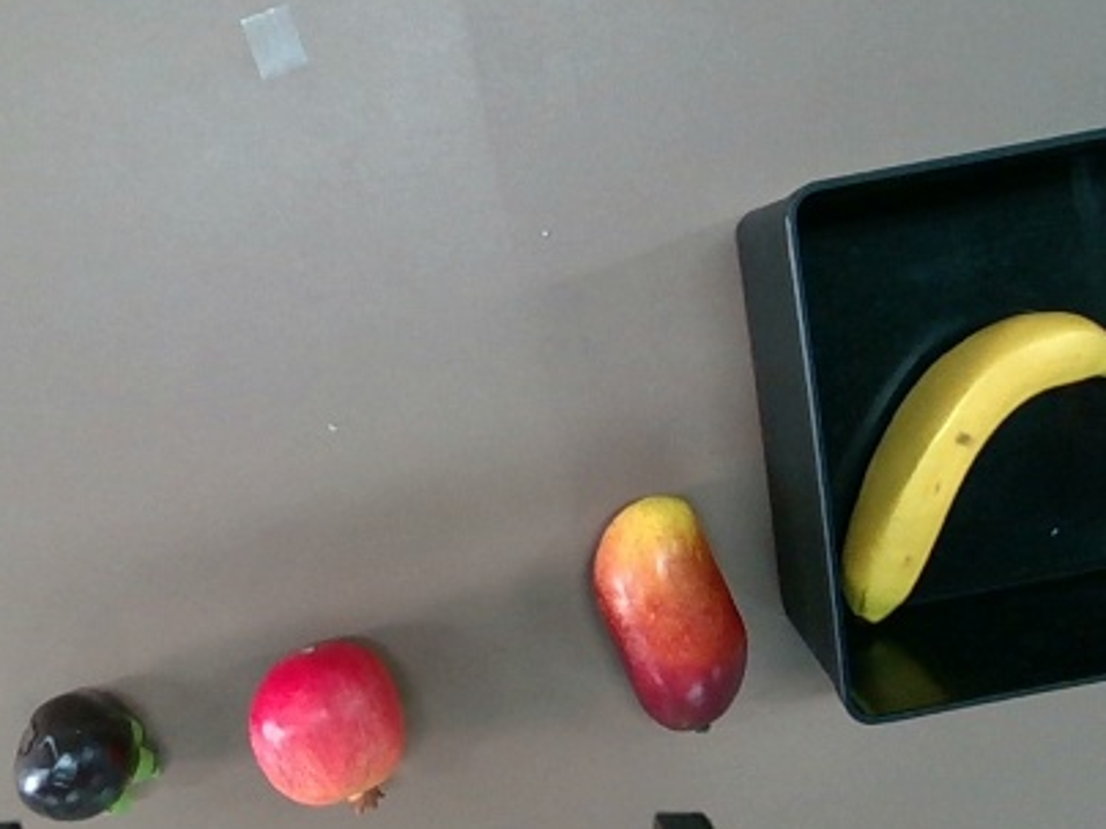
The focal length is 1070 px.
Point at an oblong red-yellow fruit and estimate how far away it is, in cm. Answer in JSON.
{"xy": [666, 611], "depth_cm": 51.2}
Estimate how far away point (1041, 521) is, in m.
0.563
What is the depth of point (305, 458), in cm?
54.8
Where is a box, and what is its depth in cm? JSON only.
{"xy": [773, 430], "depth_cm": 52.4}
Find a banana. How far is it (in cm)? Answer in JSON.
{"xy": [954, 444], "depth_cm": 51.2}
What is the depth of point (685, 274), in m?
0.535
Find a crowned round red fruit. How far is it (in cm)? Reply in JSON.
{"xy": [327, 723], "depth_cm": 50.4}
